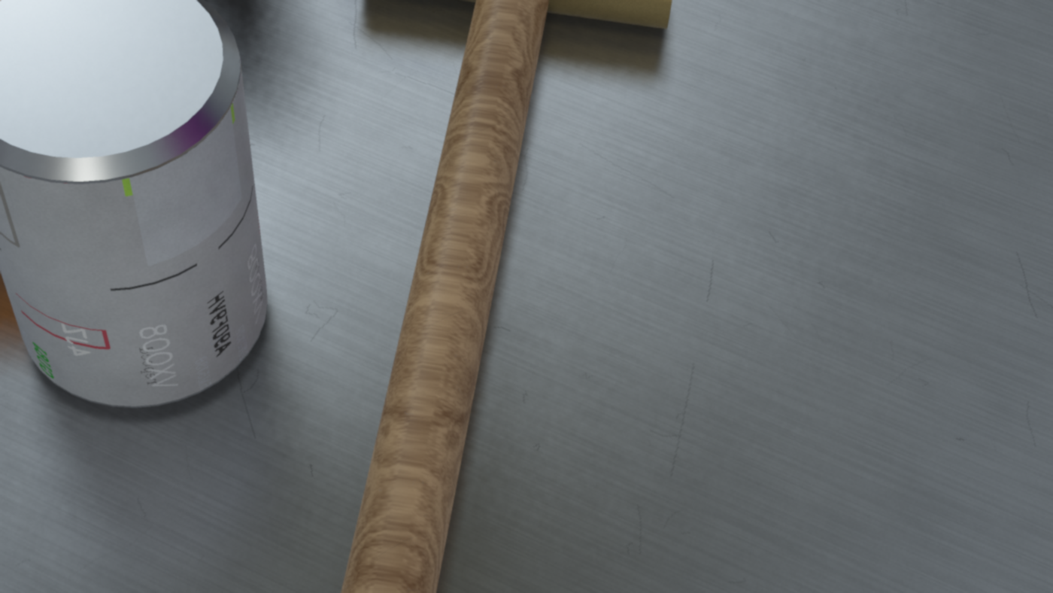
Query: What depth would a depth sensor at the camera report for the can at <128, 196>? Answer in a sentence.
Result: Seen from the camera, the can at <128, 196> lies at a depth of 41.3 centimeters.
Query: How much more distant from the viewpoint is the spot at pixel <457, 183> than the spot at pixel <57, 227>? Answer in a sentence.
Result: Compared with the spot at pixel <57, 227>, the spot at pixel <457, 183> is farther from the lens by 9.7 centimeters.
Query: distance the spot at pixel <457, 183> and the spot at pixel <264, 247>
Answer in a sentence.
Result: The distance of the spot at pixel <457, 183> from the spot at pixel <264, 247> is about 6.6 centimeters.
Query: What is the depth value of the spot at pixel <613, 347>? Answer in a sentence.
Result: The depth at the spot at pixel <613, 347> is 51.5 centimeters.
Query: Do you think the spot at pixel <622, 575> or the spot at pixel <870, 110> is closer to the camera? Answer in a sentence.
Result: Out of the spot at pixel <622, 575> and the spot at pixel <870, 110>, closest to the camera is the spot at pixel <622, 575>.
